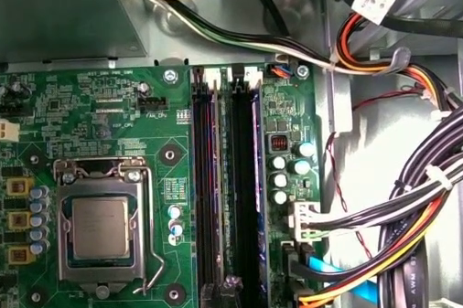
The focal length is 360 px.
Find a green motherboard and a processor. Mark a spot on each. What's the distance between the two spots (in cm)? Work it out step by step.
Green motherboard: at (99, 109), depth ≈ 20.1 cm
Processor: at (101, 224), depth ≈ 19.1 cm
Gap in the image plane ≈ 6.2 cm
Depth gap = 20.1 - 19.1 = 1.0 cm
Total distance = √(gap in the image plane² + depth gap²) = √(6.2² + 1.0²) = 6.3 cm
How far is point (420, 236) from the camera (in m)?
0.141
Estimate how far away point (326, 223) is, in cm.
16.0
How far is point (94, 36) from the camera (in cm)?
18.0
